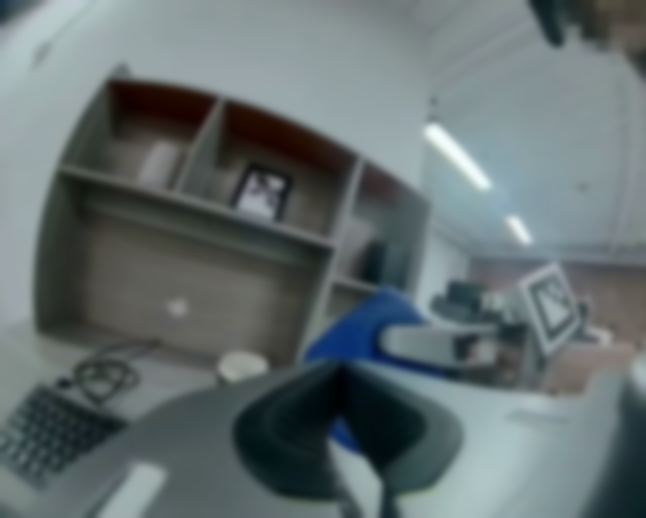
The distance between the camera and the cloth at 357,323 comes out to 162 mm.
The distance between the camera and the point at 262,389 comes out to 65 mm.
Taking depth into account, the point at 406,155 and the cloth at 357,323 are 722 mm apart.
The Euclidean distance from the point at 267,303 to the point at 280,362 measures 170 mm.
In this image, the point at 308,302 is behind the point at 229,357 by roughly 99 mm.
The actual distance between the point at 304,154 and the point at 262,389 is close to 488 mm.
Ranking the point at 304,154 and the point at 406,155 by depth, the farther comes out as the point at 406,155.
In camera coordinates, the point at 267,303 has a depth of 463 mm.
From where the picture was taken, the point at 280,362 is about 469 mm away.
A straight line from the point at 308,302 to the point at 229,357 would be 211 mm long.
